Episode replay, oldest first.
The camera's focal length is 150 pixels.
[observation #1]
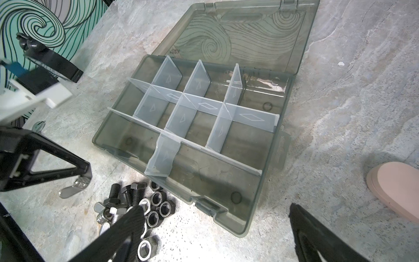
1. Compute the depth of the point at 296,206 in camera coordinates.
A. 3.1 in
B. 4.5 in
A
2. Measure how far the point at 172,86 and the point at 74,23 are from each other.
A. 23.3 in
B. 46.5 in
A
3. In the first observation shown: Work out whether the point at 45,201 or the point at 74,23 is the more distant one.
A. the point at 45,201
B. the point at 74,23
B
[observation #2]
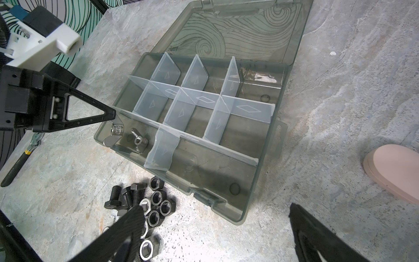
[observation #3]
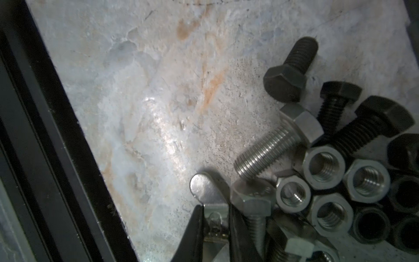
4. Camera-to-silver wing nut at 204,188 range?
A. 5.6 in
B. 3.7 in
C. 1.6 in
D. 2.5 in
B
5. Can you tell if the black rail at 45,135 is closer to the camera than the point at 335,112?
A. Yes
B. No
B
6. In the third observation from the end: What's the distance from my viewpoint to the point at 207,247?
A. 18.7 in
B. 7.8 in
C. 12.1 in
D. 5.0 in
B
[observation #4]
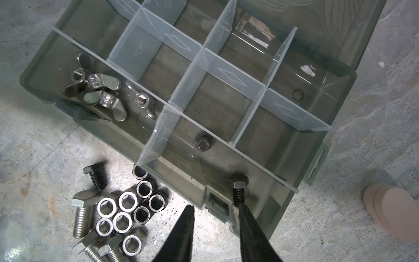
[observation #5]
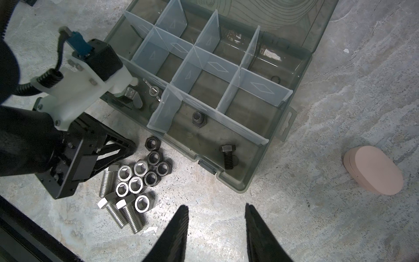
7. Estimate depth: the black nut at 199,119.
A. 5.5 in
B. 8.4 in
B
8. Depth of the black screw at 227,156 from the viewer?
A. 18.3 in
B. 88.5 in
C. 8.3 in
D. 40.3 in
C
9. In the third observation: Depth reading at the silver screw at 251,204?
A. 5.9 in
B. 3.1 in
B
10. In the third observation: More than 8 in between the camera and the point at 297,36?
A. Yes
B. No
B
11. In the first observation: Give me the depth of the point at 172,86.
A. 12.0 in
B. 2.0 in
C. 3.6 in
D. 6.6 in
A
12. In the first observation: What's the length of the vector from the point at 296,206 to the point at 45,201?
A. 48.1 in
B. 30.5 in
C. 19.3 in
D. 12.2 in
C
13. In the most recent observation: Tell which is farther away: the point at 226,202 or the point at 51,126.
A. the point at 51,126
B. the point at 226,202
B
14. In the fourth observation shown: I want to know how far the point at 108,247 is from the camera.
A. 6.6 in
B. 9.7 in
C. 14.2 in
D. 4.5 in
A
